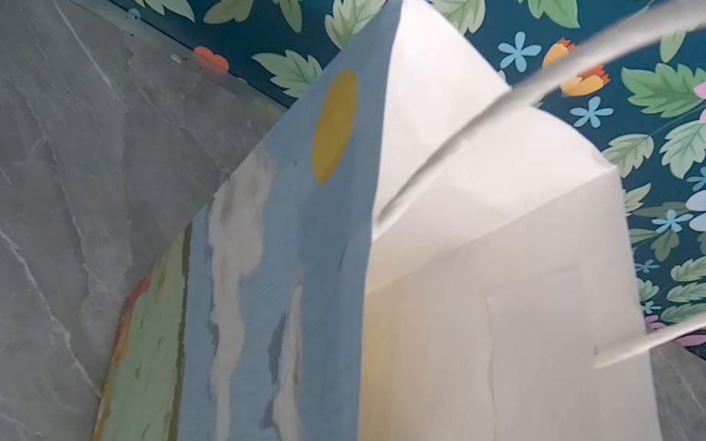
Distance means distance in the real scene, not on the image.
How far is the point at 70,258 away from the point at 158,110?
0.13m

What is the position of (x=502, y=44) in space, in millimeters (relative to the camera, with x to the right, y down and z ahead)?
(121, -132, 436)

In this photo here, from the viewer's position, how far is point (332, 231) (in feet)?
0.39

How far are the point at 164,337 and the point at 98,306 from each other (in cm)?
14.4

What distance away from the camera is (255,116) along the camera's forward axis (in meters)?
0.47

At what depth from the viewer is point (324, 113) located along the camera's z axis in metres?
0.14

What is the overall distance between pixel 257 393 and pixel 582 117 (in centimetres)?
44.2

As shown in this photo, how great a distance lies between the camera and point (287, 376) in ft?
0.37

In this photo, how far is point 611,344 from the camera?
0.17m

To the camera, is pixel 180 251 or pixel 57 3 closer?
pixel 180 251

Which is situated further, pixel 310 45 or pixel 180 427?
pixel 310 45

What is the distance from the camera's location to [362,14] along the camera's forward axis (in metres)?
0.43

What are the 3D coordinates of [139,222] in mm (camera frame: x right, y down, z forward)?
(-151, 3, 365)

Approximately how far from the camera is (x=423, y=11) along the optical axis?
14.9cm

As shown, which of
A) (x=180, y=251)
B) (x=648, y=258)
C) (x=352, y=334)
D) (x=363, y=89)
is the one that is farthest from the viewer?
(x=648, y=258)

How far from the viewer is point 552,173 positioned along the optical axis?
0.20 meters

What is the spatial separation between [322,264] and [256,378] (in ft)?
0.12

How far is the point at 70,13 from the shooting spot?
0.41 metres

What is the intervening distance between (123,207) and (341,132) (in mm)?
281

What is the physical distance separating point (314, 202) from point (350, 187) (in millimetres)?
15

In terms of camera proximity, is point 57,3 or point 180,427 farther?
point 57,3

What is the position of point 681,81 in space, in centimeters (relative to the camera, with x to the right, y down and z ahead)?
(27.3, -10.5, 44.1)

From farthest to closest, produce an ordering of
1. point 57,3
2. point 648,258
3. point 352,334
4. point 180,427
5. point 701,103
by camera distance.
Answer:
point 648,258 > point 701,103 > point 57,3 > point 180,427 > point 352,334
